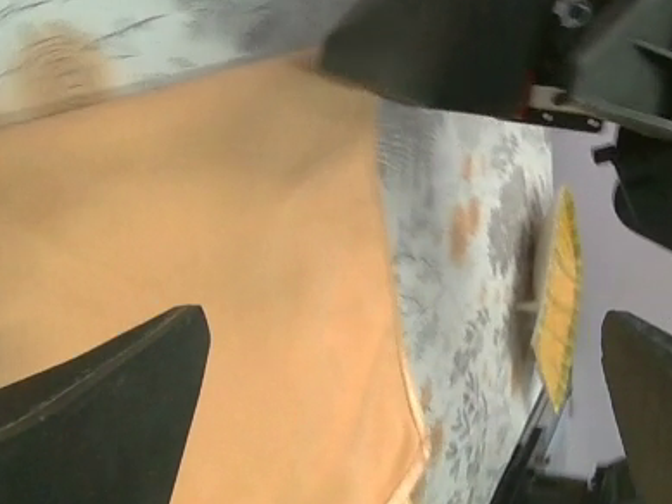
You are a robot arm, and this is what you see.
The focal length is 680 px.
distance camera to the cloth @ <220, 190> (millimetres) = 229
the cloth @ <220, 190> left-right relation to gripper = left
